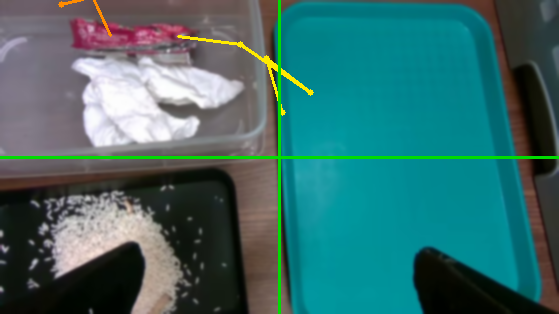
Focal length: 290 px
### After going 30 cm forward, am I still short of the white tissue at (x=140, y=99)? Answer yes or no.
no

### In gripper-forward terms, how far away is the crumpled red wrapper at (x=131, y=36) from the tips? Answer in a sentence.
The approach-axis offset between the TCP and the crumpled red wrapper at (x=131, y=36) is 25.7 cm.

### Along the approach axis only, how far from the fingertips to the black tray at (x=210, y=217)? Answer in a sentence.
Along the gripper's pointing direction, the black tray at (x=210, y=217) lies ahead of the fingertips by 18.9 cm.

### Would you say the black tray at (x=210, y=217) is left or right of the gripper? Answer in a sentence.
With respect to the fingers, the black tray at (x=210, y=217) is located on the left.

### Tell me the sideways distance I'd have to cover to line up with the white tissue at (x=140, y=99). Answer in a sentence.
The TCP must translate sideways to align with the white tissue at (x=140, y=99), by 14.3 cm left.

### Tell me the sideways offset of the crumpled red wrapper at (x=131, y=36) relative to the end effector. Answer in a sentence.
The side-to-side move that centers the gripper on the crumpled red wrapper at (x=131, y=36) is 15.9 cm left.

